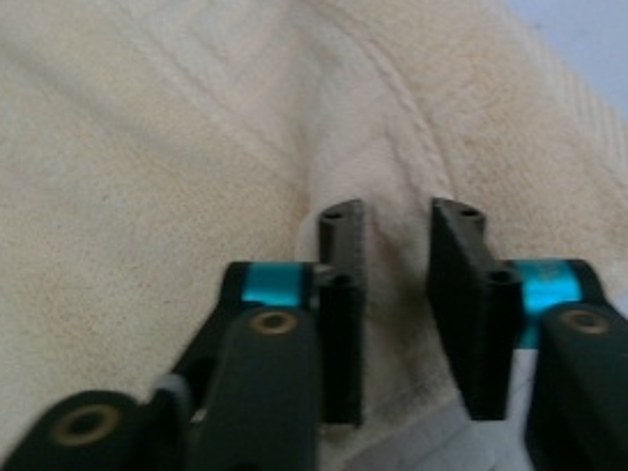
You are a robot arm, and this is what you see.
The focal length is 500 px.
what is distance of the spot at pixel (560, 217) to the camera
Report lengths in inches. It's 3.8 inches away.
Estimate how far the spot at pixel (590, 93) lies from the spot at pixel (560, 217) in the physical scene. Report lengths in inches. 1.4 inches or so.
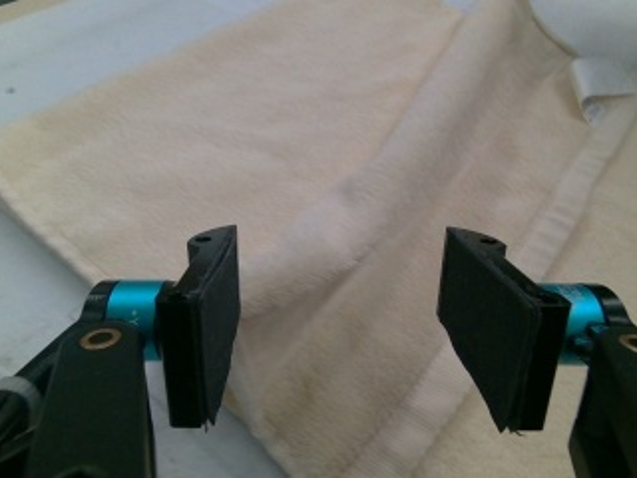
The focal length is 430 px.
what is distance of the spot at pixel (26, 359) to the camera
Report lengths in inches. It's 6.2 inches away.
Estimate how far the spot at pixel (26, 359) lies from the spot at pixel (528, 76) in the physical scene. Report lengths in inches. 13.6 inches or so.
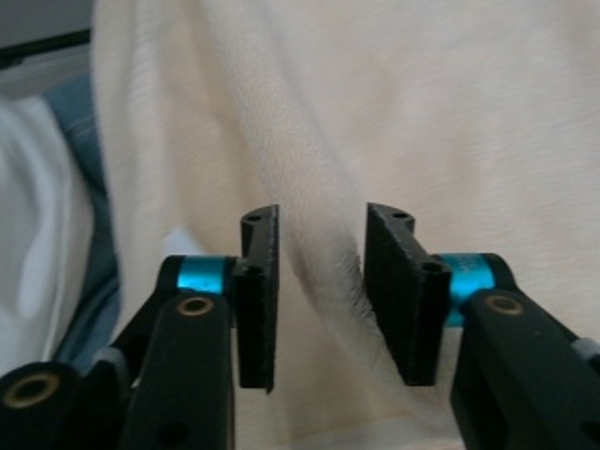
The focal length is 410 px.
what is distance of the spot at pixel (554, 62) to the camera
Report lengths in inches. It's 8.5 inches away.
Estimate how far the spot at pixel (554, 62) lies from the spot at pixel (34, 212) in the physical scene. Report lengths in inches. 12.5 inches or so.
